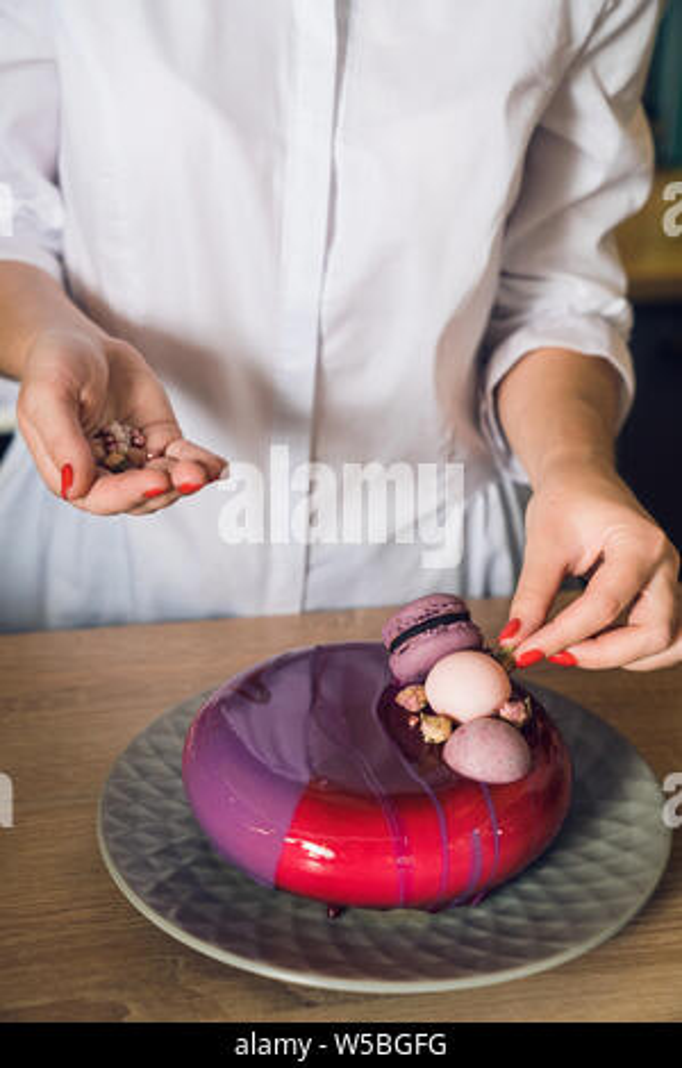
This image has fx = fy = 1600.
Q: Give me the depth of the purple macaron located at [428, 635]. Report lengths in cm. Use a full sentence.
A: The purple macaron located at [428, 635] lies at roughly 77.9 centimeters from the camera.
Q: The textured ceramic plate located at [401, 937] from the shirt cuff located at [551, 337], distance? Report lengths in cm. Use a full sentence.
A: Going straight from the textured ceramic plate located at [401, 937] to the shirt cuff located at [551, 337] covers 43.8 centimeters.
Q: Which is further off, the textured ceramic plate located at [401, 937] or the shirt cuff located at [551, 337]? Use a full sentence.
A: For the textured ceramic plate located at [401, 937] versus the shirt cuff located at [551, 337], the deeper object is the shirt cuff.
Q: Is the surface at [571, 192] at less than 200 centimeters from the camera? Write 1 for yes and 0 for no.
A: 1
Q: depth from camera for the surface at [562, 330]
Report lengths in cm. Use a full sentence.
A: Seen from the camera, the surface at [562, 330] lies at a depth of 100.5 centimeters.
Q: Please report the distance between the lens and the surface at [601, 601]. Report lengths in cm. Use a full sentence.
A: The range from the camera to the surface at [601, 601] is 75.5 centimeters.
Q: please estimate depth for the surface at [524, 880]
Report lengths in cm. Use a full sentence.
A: Looking through the camera, the surface at [524, 880] is about 72.7 centimeters away.
